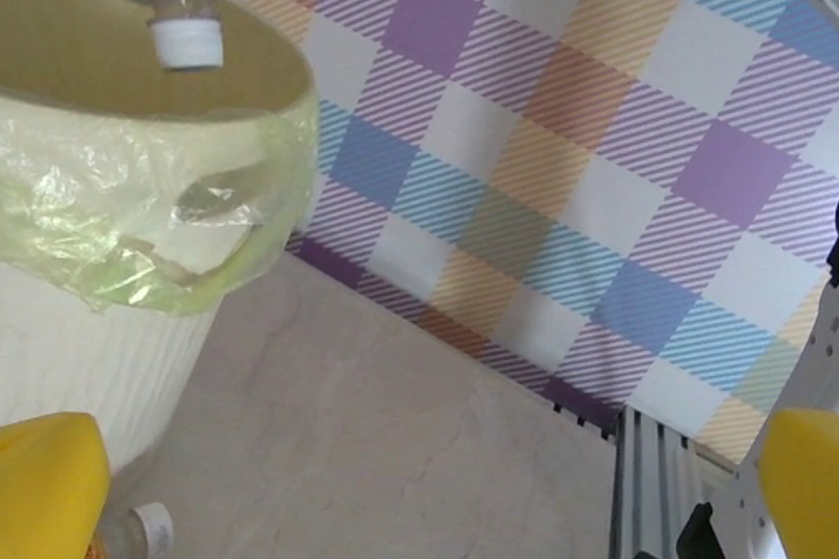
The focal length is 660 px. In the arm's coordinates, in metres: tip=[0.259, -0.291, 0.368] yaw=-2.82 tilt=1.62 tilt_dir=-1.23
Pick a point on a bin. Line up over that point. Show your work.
Bin: pixel (55, 298)
Where the gripper would land: below the picture
Offset right in the picture ≈ -0.116 m
Offset up in the picture ≈ 0.163 m
Picture right, in the arm's axes = (cos(yaw), sin(yaw)) = (cos(-2.82), sin(-2.82)) = (-0.949, -0.316)
Picture up, in the arm's axes = (-sin(yaw), cos(yaw)) = (0.316, -0.949)
Move = offset right × picture right + offset up × picture up = -0.116 × (-0.949, -0.316) + 0.163 × (0.316, -0.949) = (0.162, -0.118) m
New position = tip + move = (0.259, -0.291) + (0.162, -0.118) = (0.421, -0.409) m
Distance to move = √(0.162² + (-0.118)²) = 0.200 m
Lined up already (within 0.02 m)? 0.200 ≥ 0.02, so no
